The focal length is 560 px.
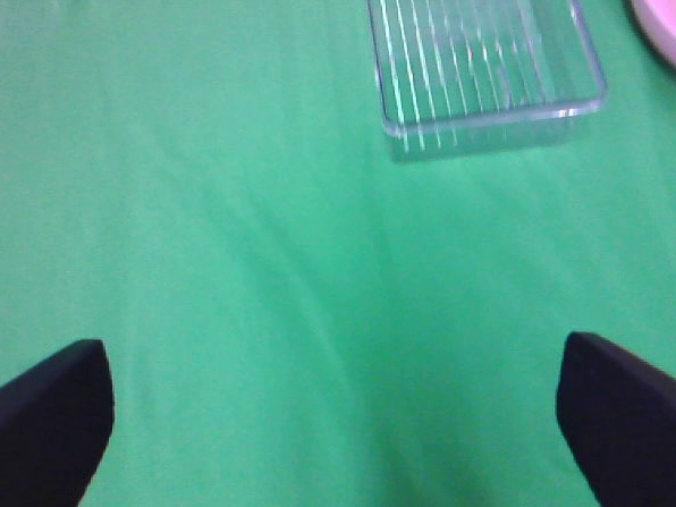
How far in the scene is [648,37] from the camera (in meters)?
0.40

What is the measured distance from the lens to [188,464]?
31.7 centimetres

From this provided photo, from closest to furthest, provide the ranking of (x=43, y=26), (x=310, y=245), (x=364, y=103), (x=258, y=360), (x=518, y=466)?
(x=518, y=466)
(x=258, y=360)
(x=310, y=245)
(x=364, y=103)
(x=43, y=26)

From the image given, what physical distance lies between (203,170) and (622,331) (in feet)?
0.92

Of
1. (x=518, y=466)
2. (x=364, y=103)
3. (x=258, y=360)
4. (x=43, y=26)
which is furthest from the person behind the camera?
(x=43, y=26)

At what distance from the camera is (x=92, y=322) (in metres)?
0.35

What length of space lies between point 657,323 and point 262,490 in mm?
243

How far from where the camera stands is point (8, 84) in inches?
16.41

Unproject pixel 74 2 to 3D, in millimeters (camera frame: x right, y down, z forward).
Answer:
(-210, -200, 440)

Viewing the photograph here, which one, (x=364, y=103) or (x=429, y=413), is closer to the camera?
(x=429, y=413)

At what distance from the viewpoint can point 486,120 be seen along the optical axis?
33.4 centimetres

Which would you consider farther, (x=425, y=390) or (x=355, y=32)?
(x=355, y=32)

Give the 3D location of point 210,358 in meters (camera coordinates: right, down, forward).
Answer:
(-0.076, 0.063, 0.337)

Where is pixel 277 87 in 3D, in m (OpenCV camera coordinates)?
(-0.044, -0.121, 0.403)

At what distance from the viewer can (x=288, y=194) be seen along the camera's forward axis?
0.37 meters

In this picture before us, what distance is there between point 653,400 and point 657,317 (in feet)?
0.90

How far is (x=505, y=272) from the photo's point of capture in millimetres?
346

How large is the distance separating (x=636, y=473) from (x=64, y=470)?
10.0 centimetres

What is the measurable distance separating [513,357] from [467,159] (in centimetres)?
13.3

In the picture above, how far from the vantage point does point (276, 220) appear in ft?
1.20

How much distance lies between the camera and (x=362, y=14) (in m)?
0.42

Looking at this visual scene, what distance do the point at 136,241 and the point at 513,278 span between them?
0.791 feet
